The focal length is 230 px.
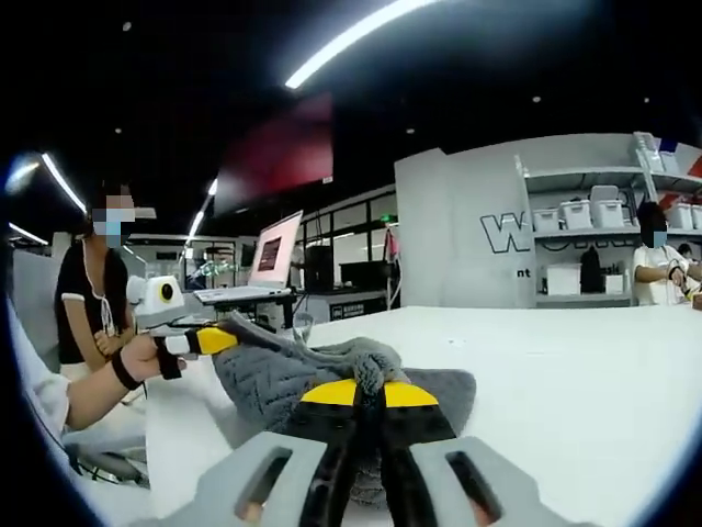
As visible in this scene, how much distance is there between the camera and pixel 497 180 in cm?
221.9

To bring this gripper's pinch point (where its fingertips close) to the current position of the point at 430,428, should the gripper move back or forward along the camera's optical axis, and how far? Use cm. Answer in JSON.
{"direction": "back", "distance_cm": 6.2}

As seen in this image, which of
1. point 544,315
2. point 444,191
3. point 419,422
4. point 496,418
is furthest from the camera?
point 444,191

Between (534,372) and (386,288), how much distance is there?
2613 mm

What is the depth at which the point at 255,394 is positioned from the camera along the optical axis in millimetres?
130

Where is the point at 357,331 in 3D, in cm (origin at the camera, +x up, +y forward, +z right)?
(-17.4, 69.0, -1.3)

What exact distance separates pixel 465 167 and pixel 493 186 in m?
0.424

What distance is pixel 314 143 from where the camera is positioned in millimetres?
577

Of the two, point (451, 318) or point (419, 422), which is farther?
point (451, 318)

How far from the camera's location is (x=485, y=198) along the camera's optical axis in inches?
91.47

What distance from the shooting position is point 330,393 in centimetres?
9.4

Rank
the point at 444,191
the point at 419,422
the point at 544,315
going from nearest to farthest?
the point at 419,422
the point at 544,315
the point at 444,191

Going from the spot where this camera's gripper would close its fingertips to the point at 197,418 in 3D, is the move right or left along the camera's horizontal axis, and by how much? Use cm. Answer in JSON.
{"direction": "left", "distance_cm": 21.6}

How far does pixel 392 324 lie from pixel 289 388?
655 mm

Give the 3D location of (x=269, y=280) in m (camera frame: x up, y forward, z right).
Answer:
(-0.021, 0.675, -0.284)

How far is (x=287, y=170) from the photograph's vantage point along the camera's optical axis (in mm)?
608

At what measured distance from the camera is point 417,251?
9.118ft

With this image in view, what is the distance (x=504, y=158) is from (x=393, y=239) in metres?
1.801

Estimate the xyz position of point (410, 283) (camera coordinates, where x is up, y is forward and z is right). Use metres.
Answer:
(-0.123, 2.813, 0.609)

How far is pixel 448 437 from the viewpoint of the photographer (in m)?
0.059

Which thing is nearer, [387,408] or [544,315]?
[387,408]

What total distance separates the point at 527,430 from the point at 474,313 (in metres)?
0.712

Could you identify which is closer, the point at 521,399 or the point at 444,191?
the point at 521,399

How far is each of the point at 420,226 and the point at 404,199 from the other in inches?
18.01

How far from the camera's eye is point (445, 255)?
2593 mm

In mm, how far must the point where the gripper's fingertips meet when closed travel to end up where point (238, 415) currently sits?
226

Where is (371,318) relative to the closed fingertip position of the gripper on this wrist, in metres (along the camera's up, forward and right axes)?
(-0.118, 0.753, 0.027)
